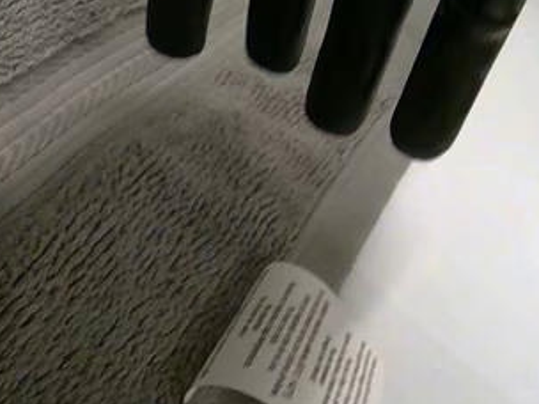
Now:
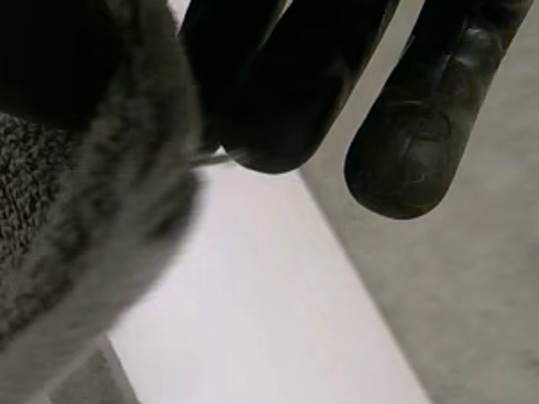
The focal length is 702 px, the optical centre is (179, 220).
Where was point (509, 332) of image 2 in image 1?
out of view
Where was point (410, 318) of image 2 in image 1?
out of view
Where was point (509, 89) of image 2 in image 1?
out of view
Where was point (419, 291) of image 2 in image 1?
out of view
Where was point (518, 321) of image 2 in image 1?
out of view
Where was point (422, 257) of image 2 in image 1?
out of view
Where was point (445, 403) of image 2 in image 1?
out of view
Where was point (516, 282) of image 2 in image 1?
out of view
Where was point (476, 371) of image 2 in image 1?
out of view
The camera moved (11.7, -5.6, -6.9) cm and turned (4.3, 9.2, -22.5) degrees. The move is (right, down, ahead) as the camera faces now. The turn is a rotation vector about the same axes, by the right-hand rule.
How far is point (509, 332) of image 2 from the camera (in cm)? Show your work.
Match in image 1: out of view, so can't triangulate
Estimated depth ≈ 64.7 cm
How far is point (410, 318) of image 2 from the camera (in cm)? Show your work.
Match in image 1: out of view, so can't triangulate
Estimated depth ≈ 69.9 cm
